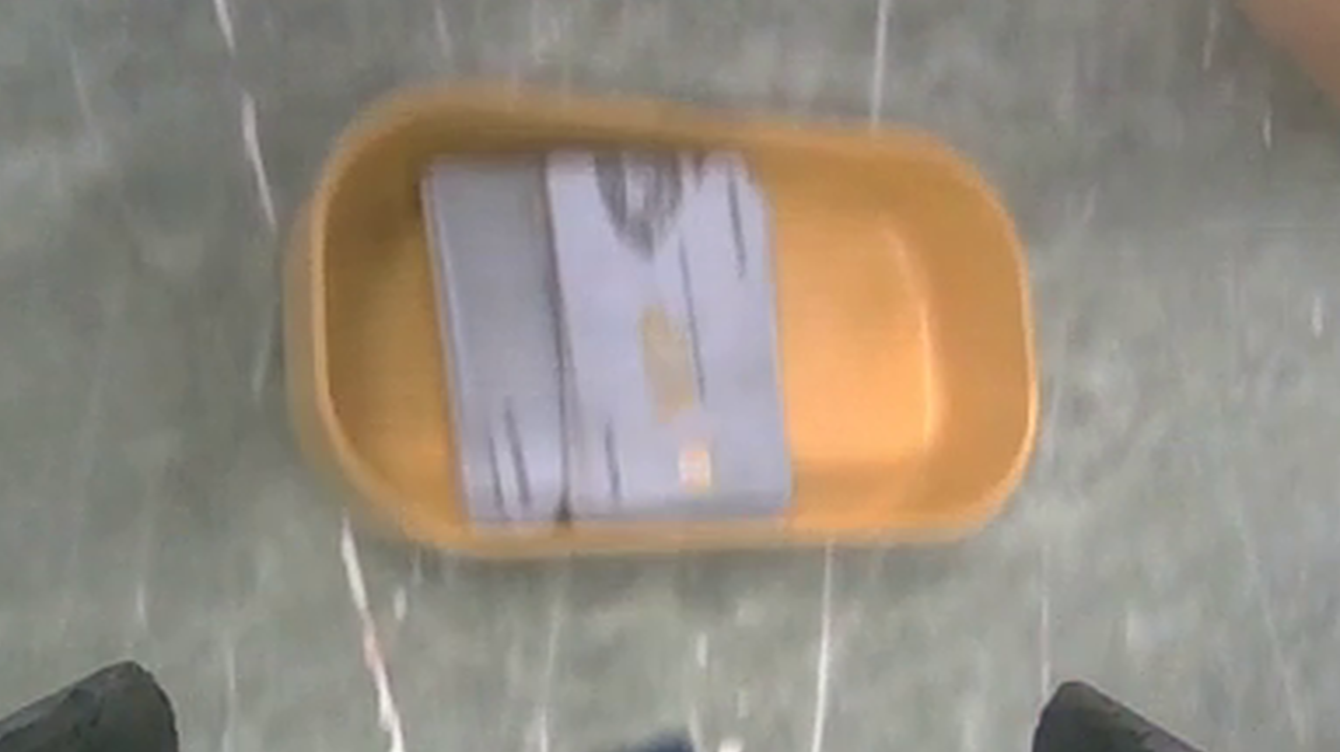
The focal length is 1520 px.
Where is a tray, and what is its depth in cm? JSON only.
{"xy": [907, 316], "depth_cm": 42.4}
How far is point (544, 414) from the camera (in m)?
0.348
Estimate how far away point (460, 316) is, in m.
0.342
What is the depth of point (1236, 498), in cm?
48.3
